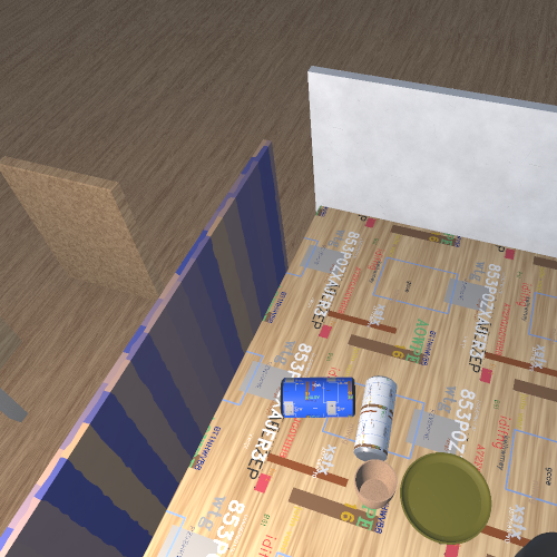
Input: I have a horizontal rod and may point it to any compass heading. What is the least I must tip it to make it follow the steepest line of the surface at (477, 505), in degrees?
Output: 3
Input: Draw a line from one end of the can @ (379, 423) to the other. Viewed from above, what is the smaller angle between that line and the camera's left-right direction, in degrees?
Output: 75
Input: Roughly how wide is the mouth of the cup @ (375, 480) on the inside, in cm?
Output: 6
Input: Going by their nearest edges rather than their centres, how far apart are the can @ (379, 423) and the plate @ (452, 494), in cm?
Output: 3
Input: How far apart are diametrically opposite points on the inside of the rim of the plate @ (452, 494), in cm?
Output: 13
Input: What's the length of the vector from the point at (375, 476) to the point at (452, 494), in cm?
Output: 12
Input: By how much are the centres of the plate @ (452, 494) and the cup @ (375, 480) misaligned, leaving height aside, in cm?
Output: 11
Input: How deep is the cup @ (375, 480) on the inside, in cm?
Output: 6
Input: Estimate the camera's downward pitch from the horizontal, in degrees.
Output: 50
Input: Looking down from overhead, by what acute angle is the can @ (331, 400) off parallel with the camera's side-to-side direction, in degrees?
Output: 3
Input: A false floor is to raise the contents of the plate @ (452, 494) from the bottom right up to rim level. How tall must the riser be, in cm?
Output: 1
